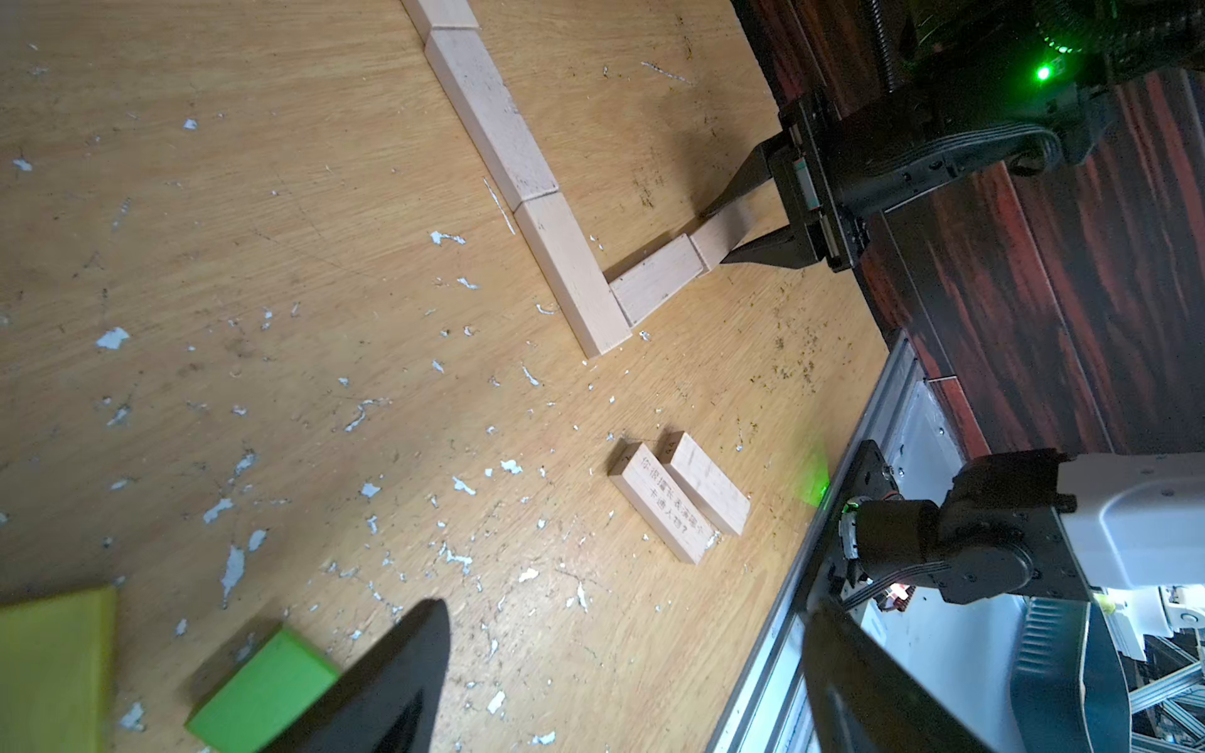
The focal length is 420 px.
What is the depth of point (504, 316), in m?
0.225
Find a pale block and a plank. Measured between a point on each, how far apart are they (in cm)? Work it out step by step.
Pale block: at (642, 479), depth ≈ 24.3 cm
Plank: at (471, 80), depth ≈ 22.4 cm
Difference across the image ≈ 22.3 cm
Depth difference = 24.3 − 22.4 = 1.9 cm
Straight-line distance = √(difference across the image² + depth difference²) = √(22.3² + 1.9²) = 22.4 cm
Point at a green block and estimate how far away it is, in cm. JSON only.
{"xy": [286, 676], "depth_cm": 13.8}
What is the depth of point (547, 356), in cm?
23.6
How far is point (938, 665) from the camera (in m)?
0.427
